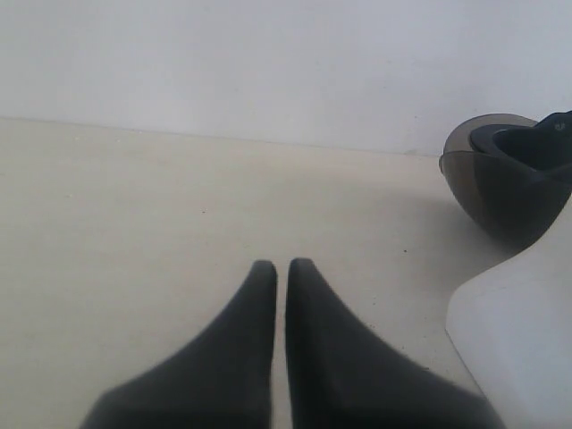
**Hey, which is nearer the camera, the surface at <226, 320> or the surface at <26, 105>?
A: the surface at <226, 320>
B: the surface at <26, 105>**
A: the surface at <226, 320>

**Which is the more distant of the surface at <139, 219> and the surface at <374, 125>?
A: the surface at <139, 219>
B: the surface at <374, 125>**
B: the surface at <374, 125>

**How far does the camera sit from the surface at <495, 123>?
A: 511 mm
B: 254 mm
C: 1028 mm**
A: 511 mm

